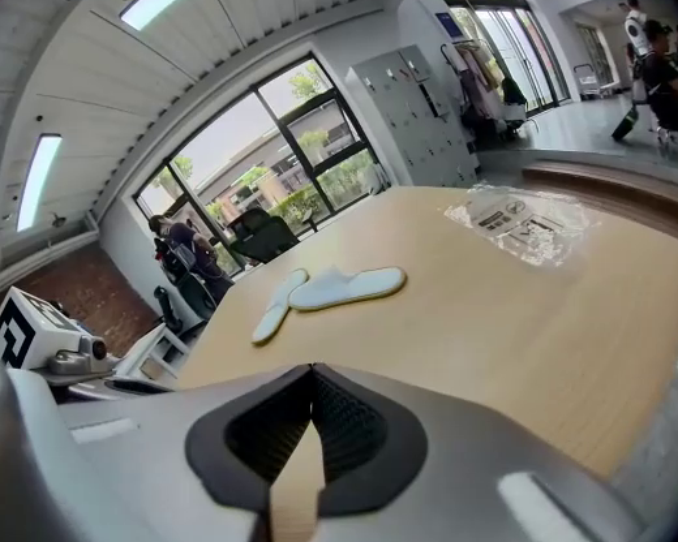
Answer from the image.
Checking: how far is the surface at [197, 146] from my camera right now? No need to be exact. Tell me briefly. Roughly 7 ft.
Compare the depth of the surface at [239, 106] and the surface at [206, 378]. Which is farther? Tell me briefly. the surface at [239, 106]
Which is nearer to the camera, would you say: the surface at [256, 205] or the surface at [443, 163]? Tell me briefly. Closer: the surface at [443, 163]
